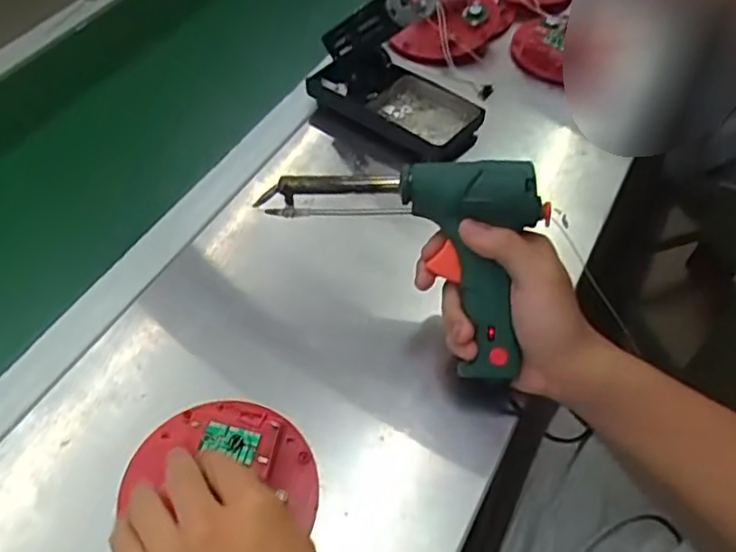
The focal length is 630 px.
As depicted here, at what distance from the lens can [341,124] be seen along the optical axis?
25.12 inches

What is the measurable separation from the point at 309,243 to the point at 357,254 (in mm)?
42

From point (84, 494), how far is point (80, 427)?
0.049 metres

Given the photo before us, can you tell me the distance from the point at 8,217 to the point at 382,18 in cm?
68.3

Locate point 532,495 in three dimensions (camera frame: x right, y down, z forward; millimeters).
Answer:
(141, 188, 540)

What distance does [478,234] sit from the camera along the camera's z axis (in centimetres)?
40.0

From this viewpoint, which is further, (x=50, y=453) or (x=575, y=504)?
(x=575, y=504)

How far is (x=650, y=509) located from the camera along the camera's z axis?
0.548m

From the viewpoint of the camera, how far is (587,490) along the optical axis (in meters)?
0.547

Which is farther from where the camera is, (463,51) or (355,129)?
(463,51)

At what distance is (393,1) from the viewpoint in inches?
21.16

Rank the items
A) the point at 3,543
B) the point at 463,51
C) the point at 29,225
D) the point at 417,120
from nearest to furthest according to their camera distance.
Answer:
1. the point at 3,543
2. the point at 417,120
3. the point at 463,51
4. the point at 29,225

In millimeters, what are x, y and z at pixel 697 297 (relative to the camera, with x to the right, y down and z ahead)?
(650, 42, 1266)

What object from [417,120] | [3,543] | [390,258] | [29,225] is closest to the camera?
[3,543]

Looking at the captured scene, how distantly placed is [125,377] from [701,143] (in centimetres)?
80.6

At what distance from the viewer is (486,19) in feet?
2.280

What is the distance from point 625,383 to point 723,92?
1.927ft

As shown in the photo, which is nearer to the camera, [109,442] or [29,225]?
[109,442]

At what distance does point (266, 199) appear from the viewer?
1.467 ft

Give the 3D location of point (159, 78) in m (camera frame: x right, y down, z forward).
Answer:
(-0.403, -0.382, 1.207)

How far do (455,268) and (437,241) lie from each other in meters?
0.024

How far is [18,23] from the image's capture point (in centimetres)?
96.0

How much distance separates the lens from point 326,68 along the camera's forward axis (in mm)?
643
